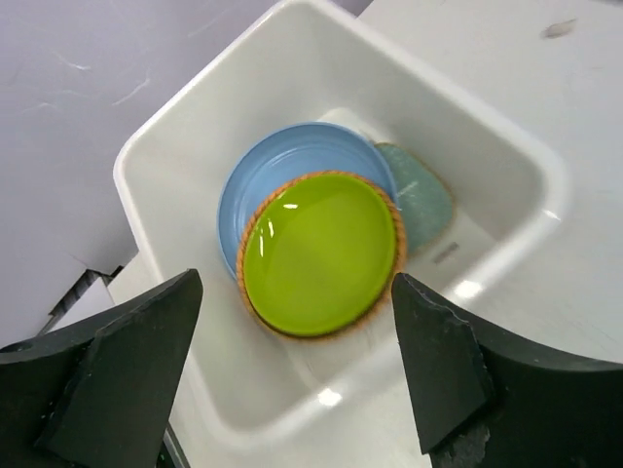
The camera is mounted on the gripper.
the pale-green rectangular dish at [423, 195]/pixel [107, 211] farther from lens: Pixel [107, 211].
z offset the light blue plate at [282, 156] from the round tan woven plate at [401, 240]: 8 centimeters.
estimated depth of the white rectangular plastic bin at [209, 107]: 41 centimeters.
nearer the camera, pixel [147, 40] or the round lime green plate at [321, 252]: The round lime green plate at [321, 252].
real distance the light blue plate at [282, 156] to the white rectangular plastic bin at [209, 107]: 10 centimeters.
extra depth of pixel [296, 160] over pixel [485, 407]: 34 centimeters.
estimated 3D distance, pixel [147, 40] to pixel [274, 94]: 17 centimeters.
viewer distance to pixel [365, 333]: 39 centimeters.
